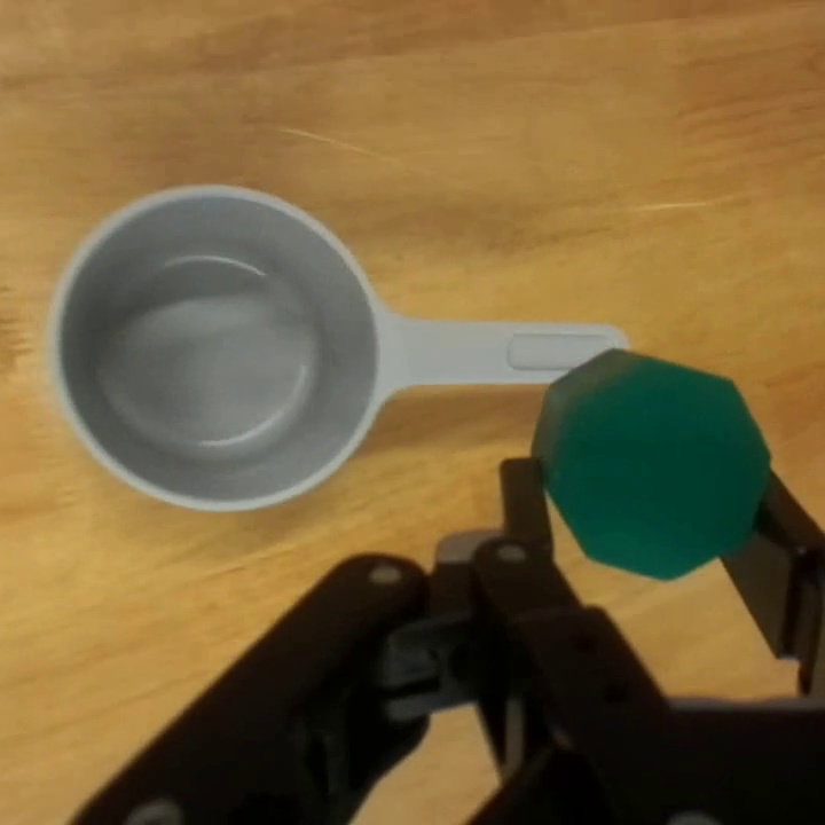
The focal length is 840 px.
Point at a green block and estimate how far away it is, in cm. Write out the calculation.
Position in the image: (652, 454)
Edges: (619, 567), (677, 364)
Apparent span = sqrt((677 - 619)**2 + (567 - 364)**2) = 211 px
Physical span ~ 3.8 cm
Depth = focal length * physical span / apparent span = 840 * 3.8 / 211 = 15.1 cm
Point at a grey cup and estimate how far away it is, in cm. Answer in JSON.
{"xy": [234, 353], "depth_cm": 27.8}
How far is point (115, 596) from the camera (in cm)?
26.9
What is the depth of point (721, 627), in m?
0.37
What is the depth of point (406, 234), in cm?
30.0
